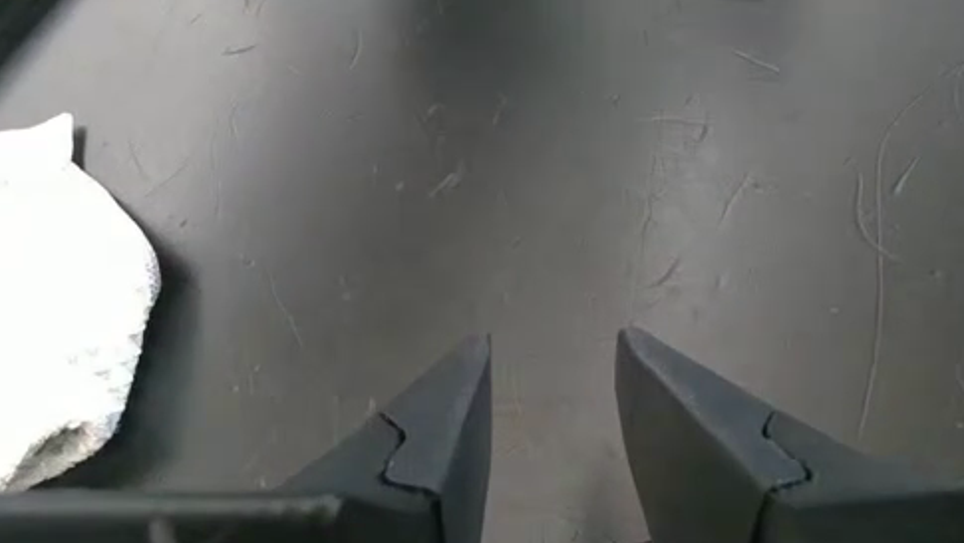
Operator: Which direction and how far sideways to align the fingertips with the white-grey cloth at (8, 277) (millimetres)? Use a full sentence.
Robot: The lateral move that lines the hand up with the white-grey cloth at (8, 277) is 197 millimetres left.
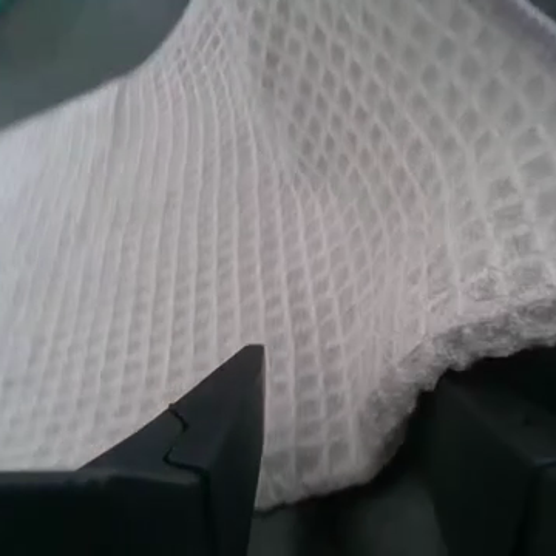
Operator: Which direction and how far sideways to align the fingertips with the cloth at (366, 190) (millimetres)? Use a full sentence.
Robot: The lateral move that lines the hand up with the cloth at (366, 190) is 11 millimetres right.
